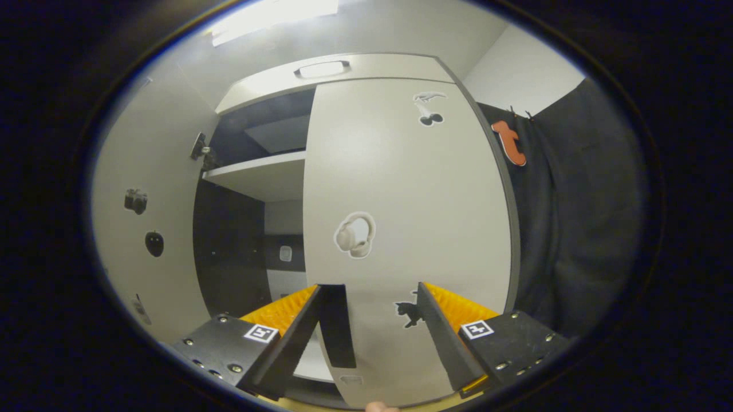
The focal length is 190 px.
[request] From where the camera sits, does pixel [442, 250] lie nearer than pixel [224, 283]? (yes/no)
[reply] Yes.
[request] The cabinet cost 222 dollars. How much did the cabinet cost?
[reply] 222 dollars
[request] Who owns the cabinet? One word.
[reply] Unknown
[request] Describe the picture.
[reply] A fisheye view shows a gripper with two orange-and-black fingers in front of a white cabinet with stickers on its door and open shelves on the left.
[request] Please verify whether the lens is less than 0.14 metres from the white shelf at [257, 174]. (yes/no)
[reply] No.
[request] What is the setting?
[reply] Indoors, by a white cabinet
